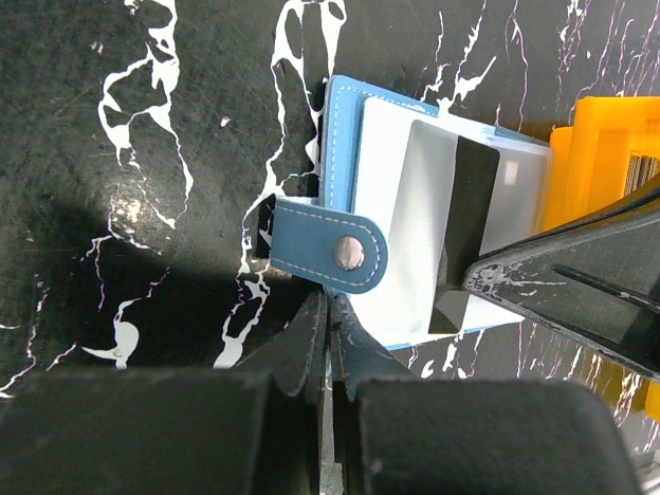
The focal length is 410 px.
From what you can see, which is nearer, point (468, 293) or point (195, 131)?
point (195, 131)

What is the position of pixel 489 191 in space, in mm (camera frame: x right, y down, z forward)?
(73, -25, 187)

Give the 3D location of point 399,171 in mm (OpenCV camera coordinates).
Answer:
(26, -28, 153)

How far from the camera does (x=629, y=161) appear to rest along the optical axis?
0.670ft

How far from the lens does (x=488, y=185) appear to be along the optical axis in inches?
7.33

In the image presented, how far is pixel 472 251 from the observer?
18.7 cm

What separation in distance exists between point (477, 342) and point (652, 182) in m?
0.111

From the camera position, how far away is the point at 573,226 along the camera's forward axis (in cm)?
17.1

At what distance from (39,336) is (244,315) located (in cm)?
5.6

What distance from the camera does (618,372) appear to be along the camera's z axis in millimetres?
392

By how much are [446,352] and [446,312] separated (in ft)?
0.113

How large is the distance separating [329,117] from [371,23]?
44 mm

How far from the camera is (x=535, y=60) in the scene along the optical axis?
0.725 feet

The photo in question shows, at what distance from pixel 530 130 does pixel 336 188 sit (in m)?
0.147

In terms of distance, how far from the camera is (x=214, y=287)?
128 millimetres

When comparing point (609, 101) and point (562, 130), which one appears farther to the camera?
point (562, 130)

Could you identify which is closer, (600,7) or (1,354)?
(1,354)

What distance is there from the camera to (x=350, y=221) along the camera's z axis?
0.377 ft

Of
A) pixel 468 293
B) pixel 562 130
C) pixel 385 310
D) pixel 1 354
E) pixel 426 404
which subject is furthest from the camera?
pixel 562 130

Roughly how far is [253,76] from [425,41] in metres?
0.082

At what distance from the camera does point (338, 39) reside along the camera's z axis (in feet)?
0.467

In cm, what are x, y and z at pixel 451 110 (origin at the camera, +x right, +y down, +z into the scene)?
(5.4, -6.1, 18.4)

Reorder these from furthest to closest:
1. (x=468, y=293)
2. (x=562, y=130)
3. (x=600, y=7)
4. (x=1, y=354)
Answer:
(x=600, y=7), (x=562, y=130), (x=468, y=293), (x=1, y=354)
